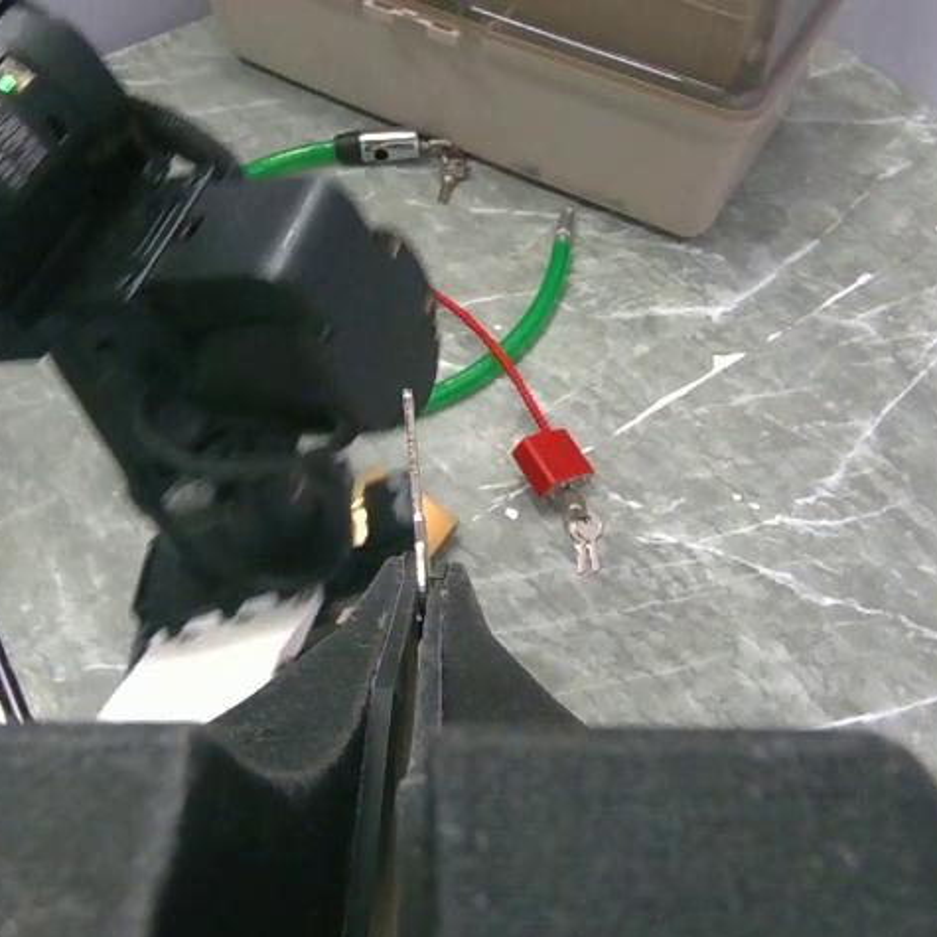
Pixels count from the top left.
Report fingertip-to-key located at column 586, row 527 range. Roughly 315 mm
